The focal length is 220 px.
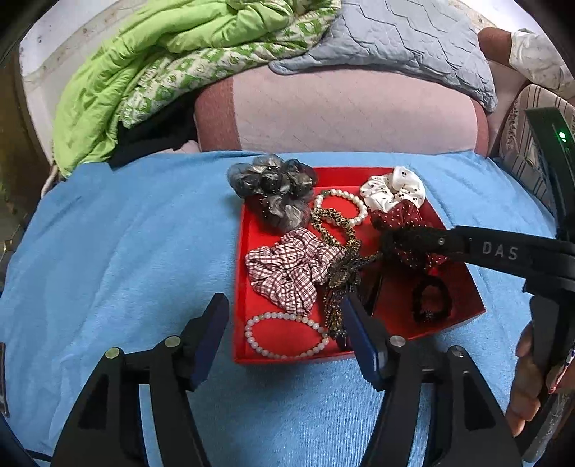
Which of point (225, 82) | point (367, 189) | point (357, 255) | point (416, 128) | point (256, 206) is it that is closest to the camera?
point (357, 255)

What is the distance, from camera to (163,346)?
6.9 centimetres

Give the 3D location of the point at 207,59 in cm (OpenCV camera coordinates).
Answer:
(-15.2, -35.1, 30.2)

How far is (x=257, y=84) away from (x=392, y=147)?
32.0cm

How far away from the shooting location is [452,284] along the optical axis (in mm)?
192

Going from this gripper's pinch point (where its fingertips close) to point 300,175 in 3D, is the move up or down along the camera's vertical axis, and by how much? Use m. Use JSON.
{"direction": "up", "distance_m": 0.108}

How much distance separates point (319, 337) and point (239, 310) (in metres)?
0.07

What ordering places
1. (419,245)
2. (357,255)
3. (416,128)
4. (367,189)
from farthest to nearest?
(416,128)
(367,189)
(357,255)
(419,245)

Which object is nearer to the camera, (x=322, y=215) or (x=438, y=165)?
(x=322, y=215)

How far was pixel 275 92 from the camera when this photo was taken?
357 mm

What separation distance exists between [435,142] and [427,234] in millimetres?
444

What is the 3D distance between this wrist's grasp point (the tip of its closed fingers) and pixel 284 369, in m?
0.08

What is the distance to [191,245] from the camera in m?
0.25

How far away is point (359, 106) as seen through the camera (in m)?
0.37

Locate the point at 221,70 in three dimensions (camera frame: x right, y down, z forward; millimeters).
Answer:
(-127, -333, 328)

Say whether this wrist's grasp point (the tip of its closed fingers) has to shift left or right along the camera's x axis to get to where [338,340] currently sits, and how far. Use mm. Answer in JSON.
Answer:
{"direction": "right", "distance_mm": 41}

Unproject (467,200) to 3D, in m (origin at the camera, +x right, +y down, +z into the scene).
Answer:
(0.326, -0.071, 0.292)

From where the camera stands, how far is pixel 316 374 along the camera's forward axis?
0.16 meters

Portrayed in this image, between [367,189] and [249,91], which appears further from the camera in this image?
[249,91]

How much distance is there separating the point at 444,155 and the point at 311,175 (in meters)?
0.43

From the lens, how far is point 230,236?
259 mm

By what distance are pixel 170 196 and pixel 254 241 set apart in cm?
18.1

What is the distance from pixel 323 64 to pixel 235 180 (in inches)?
12.58

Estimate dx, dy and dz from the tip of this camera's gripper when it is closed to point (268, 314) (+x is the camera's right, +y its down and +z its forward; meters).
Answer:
(-0.015, 0.032, 0.058)

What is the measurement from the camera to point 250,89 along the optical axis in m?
0.35

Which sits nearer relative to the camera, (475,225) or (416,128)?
(475,225)

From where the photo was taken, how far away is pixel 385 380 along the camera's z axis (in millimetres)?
61
